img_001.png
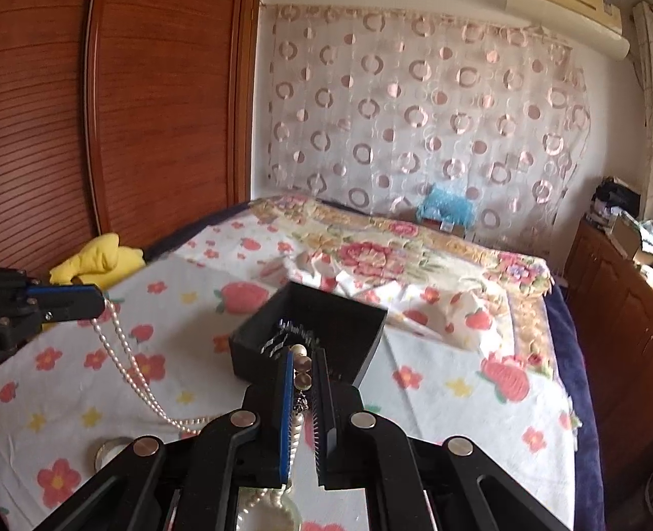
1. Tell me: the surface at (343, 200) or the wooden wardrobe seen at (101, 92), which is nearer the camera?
The wooden wardrobe seen at (101, 92) sits closer.
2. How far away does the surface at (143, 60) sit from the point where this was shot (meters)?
It's about 0.73 m away.
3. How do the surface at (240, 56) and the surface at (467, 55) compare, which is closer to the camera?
The surface at (240, 56) is closer to the camera.
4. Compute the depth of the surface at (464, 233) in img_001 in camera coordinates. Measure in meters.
About 1.83 m.
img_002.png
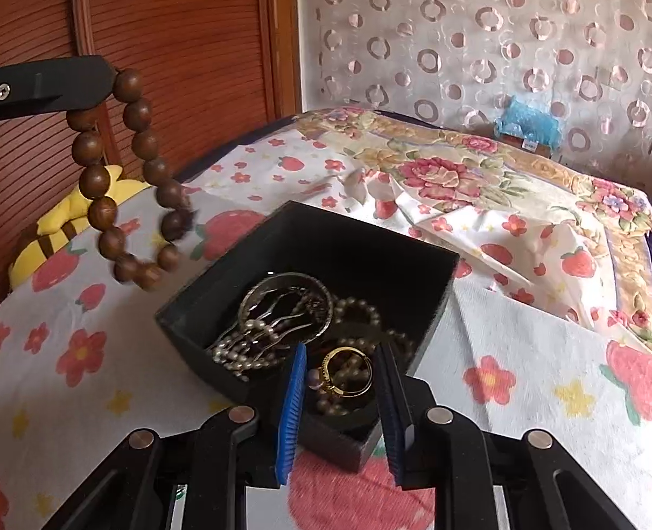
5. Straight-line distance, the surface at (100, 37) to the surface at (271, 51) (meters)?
They're about 0.70 m apart.
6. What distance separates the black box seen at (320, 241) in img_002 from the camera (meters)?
Maybe 0.23 m.
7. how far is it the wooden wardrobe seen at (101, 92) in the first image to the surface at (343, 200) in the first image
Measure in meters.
Around 1.79 m.
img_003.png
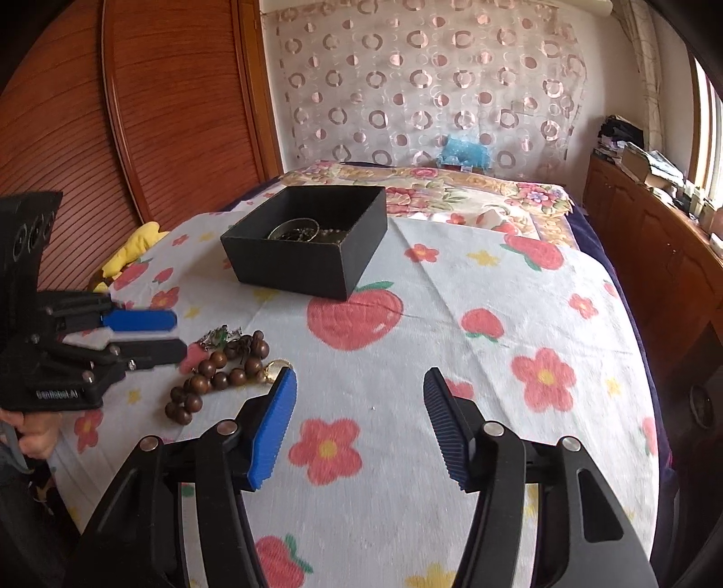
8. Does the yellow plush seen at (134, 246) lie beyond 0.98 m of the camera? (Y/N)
N
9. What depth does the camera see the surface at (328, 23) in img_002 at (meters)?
The depth is 1.71 m.
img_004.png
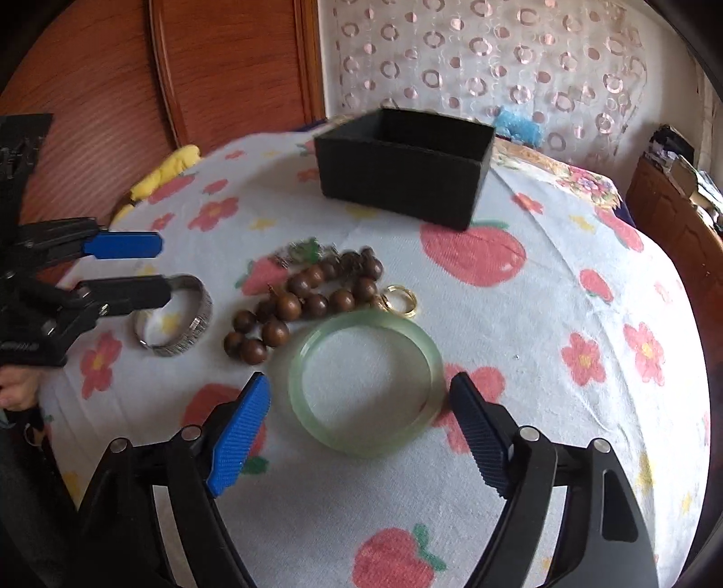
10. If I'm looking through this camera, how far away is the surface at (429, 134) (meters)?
The depth is 0.24 m.
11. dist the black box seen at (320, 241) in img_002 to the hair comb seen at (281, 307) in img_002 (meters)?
They're about 0.05 m apart.
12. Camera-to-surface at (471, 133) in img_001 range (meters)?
Around 1.73 m.
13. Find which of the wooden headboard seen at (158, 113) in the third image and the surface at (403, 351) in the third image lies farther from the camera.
Farther: the wooden headboard seen at (158, 113) in the third image
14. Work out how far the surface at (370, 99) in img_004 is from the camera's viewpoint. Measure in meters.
It's roughly 1.73 m from the lens.
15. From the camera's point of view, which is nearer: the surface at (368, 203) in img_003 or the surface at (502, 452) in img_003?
It looks like the surface at (502, 452) in img_003 is nearer.
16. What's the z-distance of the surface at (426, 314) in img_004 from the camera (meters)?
It's about 0.15 m away.
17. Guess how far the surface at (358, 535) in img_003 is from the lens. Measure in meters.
It's roughly 0.11 m from the lens.
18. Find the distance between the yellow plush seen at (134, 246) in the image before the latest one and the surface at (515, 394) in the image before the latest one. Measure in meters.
They're about 0.79 m apart.
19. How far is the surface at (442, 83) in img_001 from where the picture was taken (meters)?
1.65 m from the camera.
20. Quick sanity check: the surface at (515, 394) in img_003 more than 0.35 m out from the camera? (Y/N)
N
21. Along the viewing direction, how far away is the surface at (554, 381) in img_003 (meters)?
The depth is 0.16 m.
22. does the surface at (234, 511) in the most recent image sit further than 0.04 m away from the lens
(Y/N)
Y
